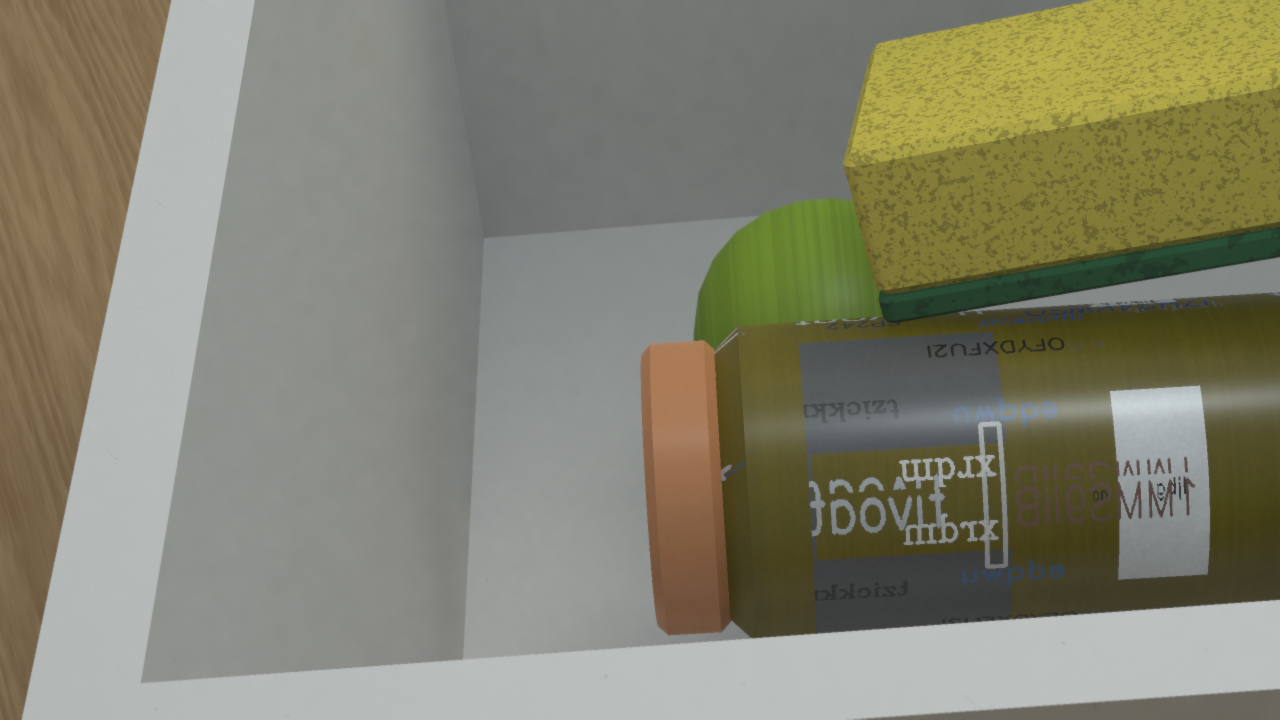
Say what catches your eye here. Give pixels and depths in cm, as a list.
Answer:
- jar (965, 466): 53.8 cm

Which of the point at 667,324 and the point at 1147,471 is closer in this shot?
the point at 1147,471

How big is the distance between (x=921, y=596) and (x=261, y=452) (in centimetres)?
18.8

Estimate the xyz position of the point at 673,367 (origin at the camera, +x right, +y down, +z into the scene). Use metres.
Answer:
(0.007, 0.002, 0.556)

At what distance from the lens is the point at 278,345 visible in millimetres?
419

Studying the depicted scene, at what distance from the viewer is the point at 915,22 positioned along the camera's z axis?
0.683m

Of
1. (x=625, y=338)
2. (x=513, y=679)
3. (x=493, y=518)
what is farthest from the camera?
(x=625, y=338)

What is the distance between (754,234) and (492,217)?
0.122 m

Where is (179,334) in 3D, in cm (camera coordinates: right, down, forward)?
(-6.0, -0.3, 36.3)

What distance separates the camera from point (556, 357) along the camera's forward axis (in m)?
0.686

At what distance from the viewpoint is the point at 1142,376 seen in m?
0.542

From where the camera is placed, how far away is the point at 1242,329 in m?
0.549

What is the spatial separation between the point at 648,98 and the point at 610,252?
0.044 meters

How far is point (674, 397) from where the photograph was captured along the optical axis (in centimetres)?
54.9

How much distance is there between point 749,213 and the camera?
0.721 meters

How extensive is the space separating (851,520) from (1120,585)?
56mm

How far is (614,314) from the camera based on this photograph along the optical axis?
0.697 meters

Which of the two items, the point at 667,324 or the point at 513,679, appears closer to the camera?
the point at 513,679
